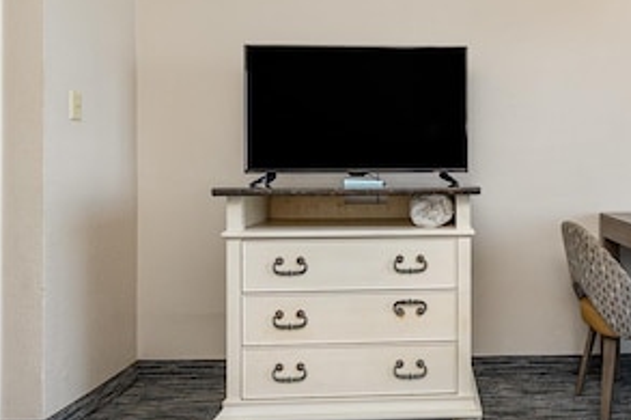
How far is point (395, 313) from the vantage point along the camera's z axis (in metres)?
2.77

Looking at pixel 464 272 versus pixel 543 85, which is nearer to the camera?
pixel 464 272

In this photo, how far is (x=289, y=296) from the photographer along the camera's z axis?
2801mm

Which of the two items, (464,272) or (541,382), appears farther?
(541,382)

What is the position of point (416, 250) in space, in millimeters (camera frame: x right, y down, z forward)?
(390, 156, 2743)

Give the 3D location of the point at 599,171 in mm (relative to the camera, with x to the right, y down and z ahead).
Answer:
(1377, -184, 3321)

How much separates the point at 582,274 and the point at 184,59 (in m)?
2.12

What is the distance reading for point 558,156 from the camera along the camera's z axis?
3351mm

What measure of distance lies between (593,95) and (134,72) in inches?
86.2

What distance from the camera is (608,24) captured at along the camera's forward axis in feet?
10.7

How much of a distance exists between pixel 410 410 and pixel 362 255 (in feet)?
1.99

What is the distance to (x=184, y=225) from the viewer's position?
3642mm

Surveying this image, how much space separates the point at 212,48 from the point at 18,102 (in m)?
1.00

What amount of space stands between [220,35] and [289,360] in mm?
1623

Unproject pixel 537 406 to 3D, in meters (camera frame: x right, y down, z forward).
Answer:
(0.93, 0.82, 2.95)

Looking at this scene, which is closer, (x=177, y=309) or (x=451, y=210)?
(x=451, y=210)

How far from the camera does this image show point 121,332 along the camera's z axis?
3531mm

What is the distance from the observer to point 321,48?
9.96 feet

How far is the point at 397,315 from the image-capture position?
277 centimetres

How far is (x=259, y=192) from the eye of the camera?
2.77 meters

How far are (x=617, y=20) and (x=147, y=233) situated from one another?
8.13 feet
